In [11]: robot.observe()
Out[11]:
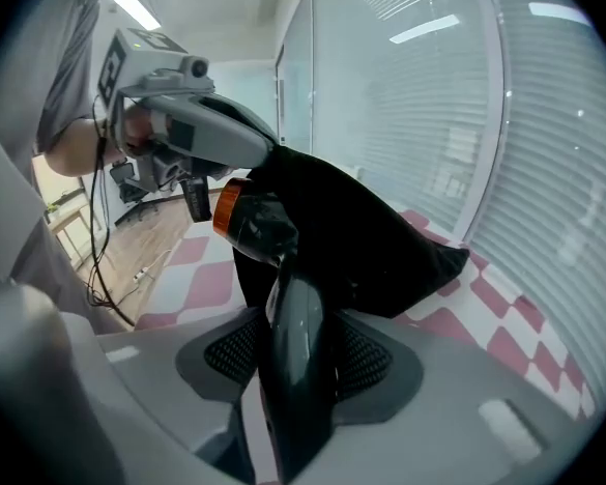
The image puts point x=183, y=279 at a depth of 21 cm.
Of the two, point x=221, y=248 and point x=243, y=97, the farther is point x=243, y=97.
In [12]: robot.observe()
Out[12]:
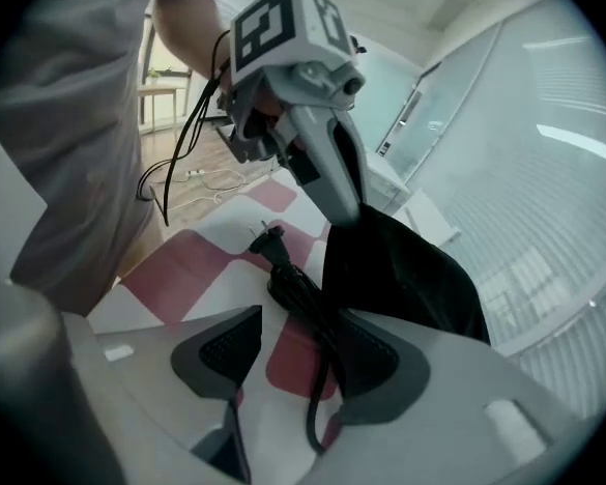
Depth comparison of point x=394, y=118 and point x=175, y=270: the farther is point x=394, y=118.
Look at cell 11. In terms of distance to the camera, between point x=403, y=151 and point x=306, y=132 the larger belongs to point x=306, y=132.
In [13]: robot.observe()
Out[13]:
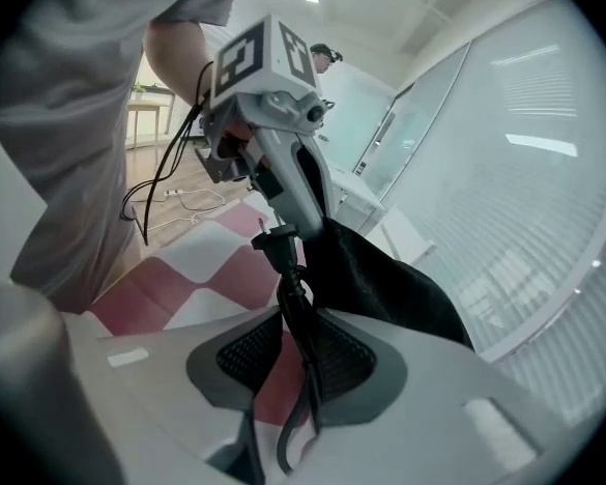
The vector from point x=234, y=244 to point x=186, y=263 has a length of 7 cm.
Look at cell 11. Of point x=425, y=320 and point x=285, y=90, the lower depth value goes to point x=425, y=320.
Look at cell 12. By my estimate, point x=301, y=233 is 22 cm from the camera.
